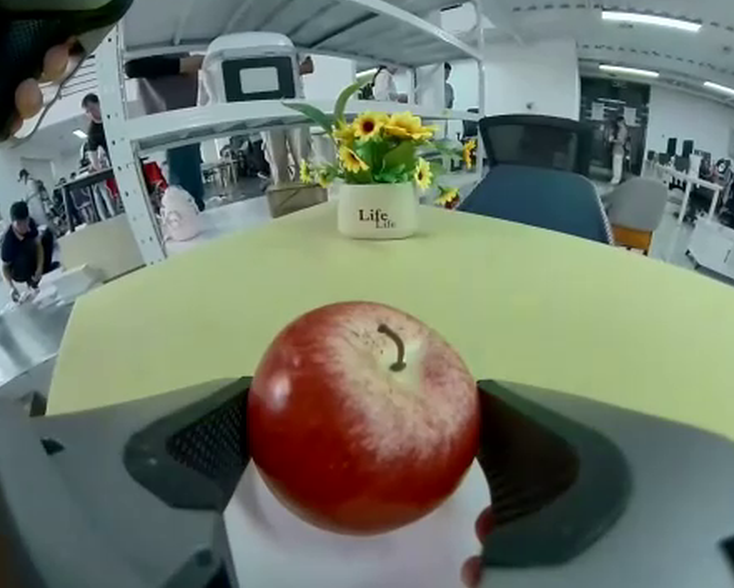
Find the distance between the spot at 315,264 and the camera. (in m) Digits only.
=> 0.295
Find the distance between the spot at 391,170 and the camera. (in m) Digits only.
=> 0.290
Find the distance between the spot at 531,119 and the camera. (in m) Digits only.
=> 0.666
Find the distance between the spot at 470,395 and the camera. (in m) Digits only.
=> 0.074
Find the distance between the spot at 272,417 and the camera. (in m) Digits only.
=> 0.064
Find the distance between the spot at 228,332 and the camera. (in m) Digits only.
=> 0.204
